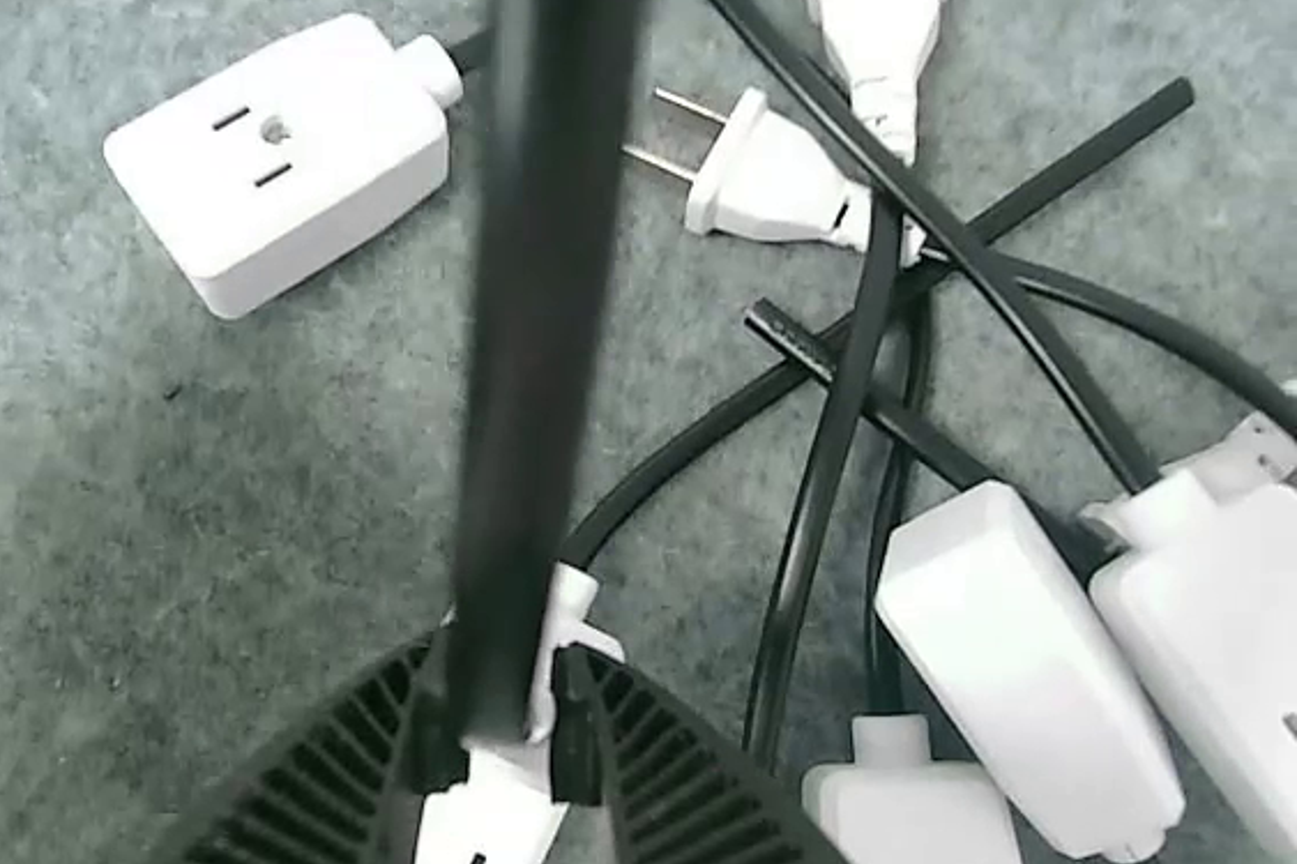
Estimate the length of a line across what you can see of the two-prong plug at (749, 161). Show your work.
Actual size: about 2.4 cm
Edges: (742, 237), (756, 88)
Apparent size = sqrt((756 - 742)^2 + (237 - 88)^2) = 150 px
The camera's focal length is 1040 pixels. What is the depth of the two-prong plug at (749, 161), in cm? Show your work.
Distance = focal length * actual size / apparent size = 1040 * 2.4 / 150 = 16.6 cm
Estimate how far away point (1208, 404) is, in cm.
17.5
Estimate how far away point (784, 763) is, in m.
0.169
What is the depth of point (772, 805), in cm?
9.8
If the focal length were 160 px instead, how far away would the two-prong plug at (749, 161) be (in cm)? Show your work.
Distance = focal length * actual size / apparent size = 160 * 2.4 / 150 = 2.6 cm
